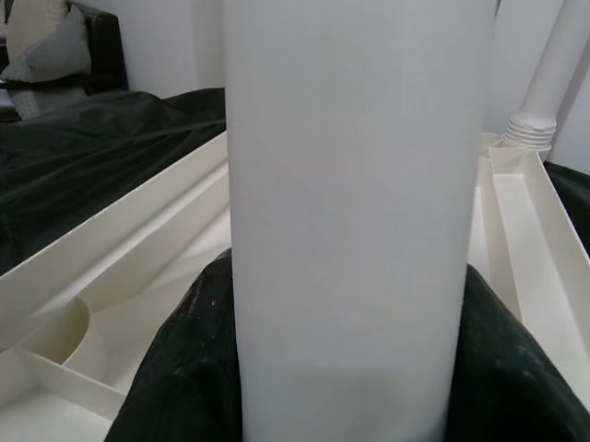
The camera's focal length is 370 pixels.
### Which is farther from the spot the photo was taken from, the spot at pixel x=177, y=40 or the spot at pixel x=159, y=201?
the spot at pixel x=177, y=40

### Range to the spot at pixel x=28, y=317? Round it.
21 cm

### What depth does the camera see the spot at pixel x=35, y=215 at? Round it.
34 cm

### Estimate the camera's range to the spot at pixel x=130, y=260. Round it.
27 cm

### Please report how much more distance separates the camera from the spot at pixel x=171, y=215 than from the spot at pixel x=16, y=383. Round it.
15 cm

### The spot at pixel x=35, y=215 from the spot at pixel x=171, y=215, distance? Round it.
13 cm

